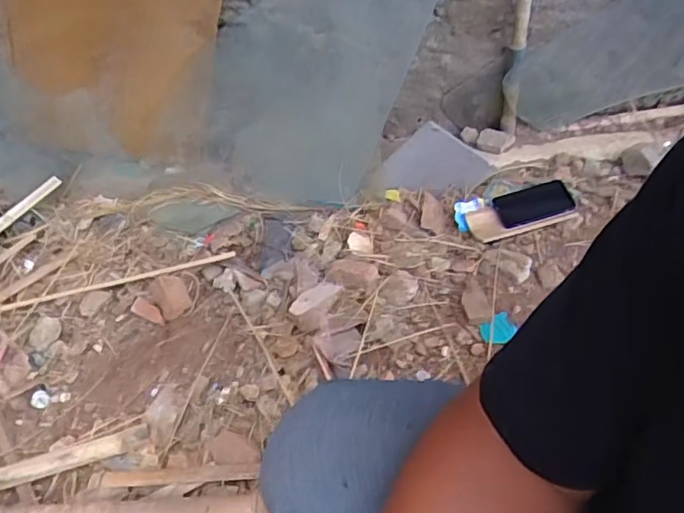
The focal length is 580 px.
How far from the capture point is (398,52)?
41.83 inches

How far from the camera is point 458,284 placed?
1033 millimetres

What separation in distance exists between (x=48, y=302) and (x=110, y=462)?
0.351 meters

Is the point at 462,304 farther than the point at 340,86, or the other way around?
the point at 340,86

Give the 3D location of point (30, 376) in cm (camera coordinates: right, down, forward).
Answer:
(-52.8, 20.4, 97.6)

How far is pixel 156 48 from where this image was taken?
1.079 metres

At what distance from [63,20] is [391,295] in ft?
2.514

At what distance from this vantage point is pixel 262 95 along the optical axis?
1.103 metres

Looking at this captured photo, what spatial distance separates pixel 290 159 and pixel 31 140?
54.3 centimetres

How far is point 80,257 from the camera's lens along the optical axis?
1105 millimetres

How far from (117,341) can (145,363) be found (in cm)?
7.7

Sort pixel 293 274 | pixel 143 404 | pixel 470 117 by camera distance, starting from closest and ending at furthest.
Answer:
pixel 143 404 → pixel 293 274 → pixel 470 117

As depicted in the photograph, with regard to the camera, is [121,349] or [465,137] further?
[465,137]

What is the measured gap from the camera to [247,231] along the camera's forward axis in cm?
117.2

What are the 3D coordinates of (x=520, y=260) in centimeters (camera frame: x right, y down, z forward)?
(32.1, 0.8, 103.8)

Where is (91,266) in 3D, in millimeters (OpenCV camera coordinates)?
(-474, 19, 1091)

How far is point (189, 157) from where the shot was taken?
1.212 metres

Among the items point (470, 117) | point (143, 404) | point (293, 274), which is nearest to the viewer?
point (143, 404)

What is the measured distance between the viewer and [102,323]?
1.046 meters

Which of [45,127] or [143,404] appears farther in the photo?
[45,127]

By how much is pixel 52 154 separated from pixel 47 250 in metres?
0.244

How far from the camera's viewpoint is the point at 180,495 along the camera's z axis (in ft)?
2.606

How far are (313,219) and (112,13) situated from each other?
520 millimetres
